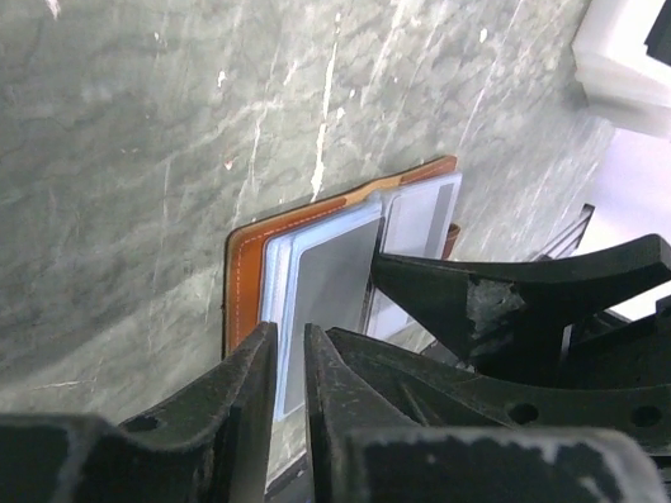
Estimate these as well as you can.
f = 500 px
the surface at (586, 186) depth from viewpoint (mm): 650
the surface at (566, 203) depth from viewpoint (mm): 592
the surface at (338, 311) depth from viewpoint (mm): 222
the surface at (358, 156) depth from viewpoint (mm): 208
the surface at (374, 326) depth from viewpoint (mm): 260
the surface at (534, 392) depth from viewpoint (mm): 161
